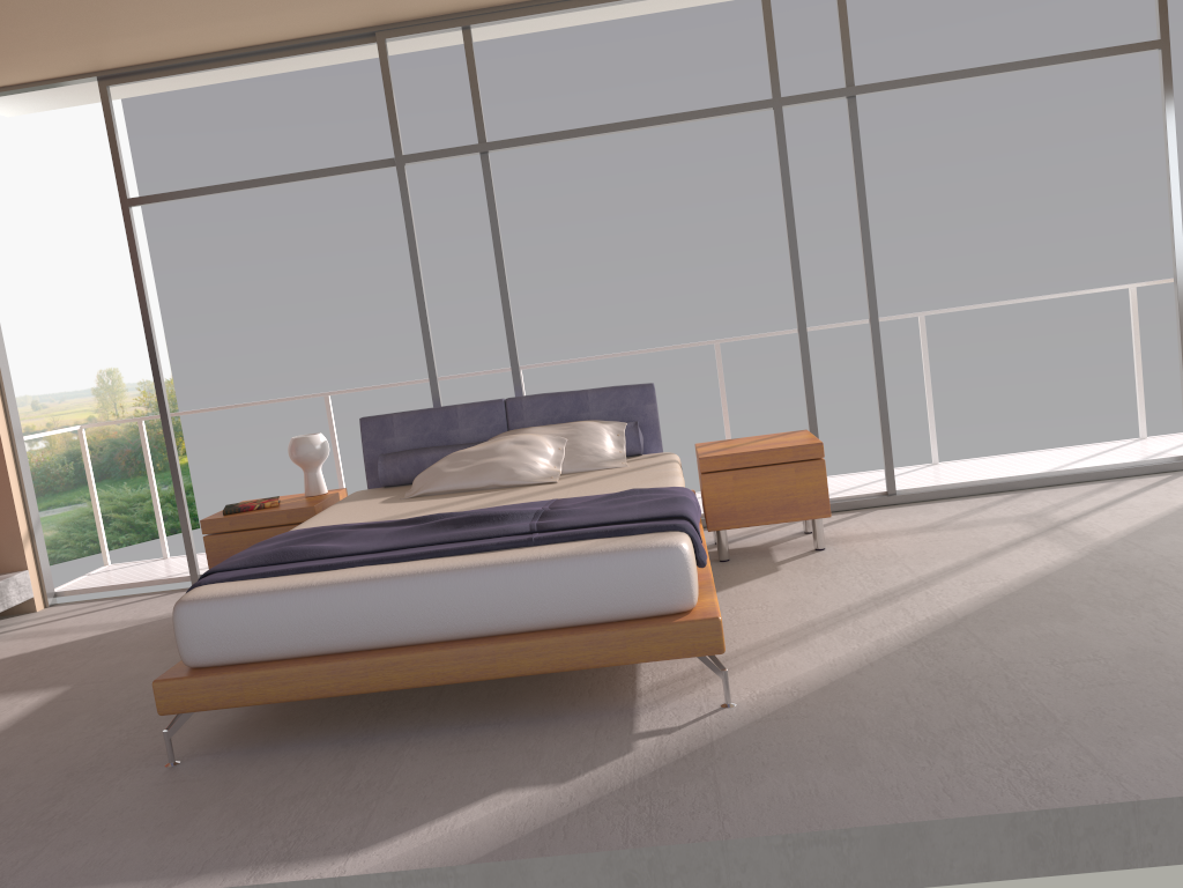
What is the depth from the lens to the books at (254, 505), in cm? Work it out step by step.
Edge pixels: (222, 510), (280, 501)
Actual size across the line of sight ≈ 32.1 cm
Apparent size = √((280 − 222)² + (510 − 501)²) = 59 px
Focal length ≈ 1020 px
Distance = focal length × actual size / apparent size = 1020 × 32.1 / 59 = 554.9 cm
